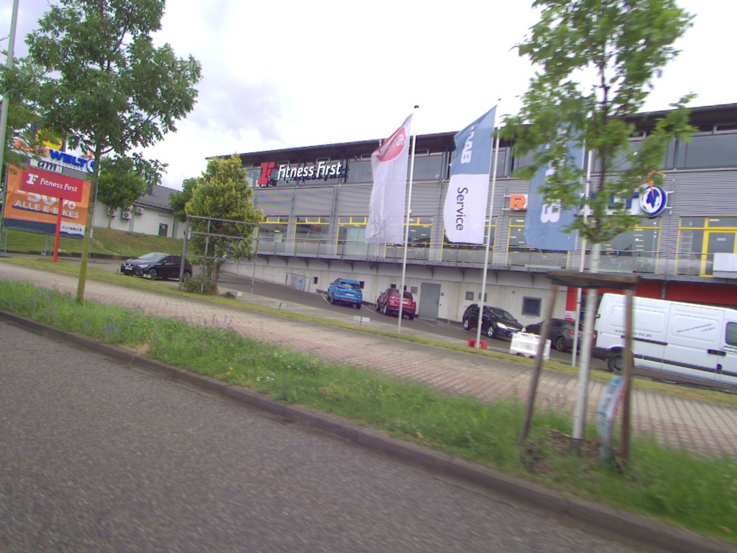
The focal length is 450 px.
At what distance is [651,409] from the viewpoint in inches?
286

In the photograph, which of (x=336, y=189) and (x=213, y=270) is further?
(x=336, y=189)

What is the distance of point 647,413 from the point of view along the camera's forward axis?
6986 mm

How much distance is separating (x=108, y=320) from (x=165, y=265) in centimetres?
1684

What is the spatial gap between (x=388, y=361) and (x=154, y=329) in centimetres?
426

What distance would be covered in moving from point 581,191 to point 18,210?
3370 cm

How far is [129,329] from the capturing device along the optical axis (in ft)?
25.3

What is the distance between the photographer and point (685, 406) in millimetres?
7860

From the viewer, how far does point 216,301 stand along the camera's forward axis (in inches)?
633

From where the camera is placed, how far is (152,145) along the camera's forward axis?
33.9 ft

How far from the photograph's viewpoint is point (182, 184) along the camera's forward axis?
53265mm

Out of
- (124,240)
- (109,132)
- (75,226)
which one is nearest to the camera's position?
(109,132)

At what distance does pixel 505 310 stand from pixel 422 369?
19.6 m

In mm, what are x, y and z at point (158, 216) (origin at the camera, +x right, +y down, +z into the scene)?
(-24823, -6735, 53486)

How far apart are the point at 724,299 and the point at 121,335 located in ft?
81.9

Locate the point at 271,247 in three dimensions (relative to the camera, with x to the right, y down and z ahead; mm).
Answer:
(-7434, -2112, 34623)

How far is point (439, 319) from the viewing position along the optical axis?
28795mm

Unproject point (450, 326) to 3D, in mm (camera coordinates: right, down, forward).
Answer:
(4721, 2776, 26348)

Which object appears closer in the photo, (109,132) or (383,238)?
(109,132)

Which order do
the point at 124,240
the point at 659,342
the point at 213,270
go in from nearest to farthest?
the point at 659,342, the point at 213,270, the point at 124,240

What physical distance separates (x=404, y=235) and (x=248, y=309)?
563 cm

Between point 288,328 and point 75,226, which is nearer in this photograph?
point 288,328

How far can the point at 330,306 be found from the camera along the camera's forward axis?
26291 millimetres
